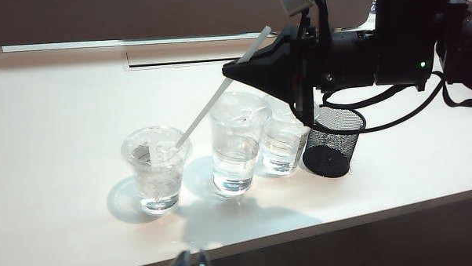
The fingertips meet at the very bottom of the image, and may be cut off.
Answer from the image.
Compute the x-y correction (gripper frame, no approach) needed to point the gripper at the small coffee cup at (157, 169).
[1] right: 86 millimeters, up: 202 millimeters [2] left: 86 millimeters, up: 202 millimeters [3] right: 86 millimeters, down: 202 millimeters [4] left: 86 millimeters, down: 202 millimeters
4
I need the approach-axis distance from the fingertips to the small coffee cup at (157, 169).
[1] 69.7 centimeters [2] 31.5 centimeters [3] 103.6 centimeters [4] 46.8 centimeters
2
